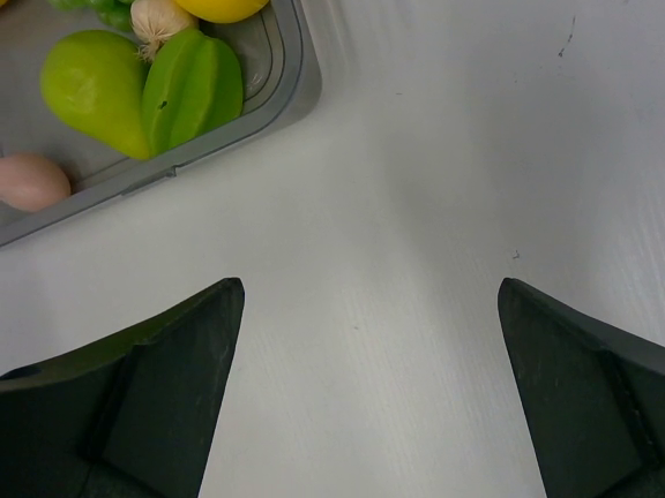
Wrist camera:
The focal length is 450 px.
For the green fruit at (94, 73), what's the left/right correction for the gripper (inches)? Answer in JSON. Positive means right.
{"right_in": -7.2}

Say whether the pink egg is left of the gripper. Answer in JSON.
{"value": true}

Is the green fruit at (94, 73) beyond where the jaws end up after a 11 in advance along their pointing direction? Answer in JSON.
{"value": false}

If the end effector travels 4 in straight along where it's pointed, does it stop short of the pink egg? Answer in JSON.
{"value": true}

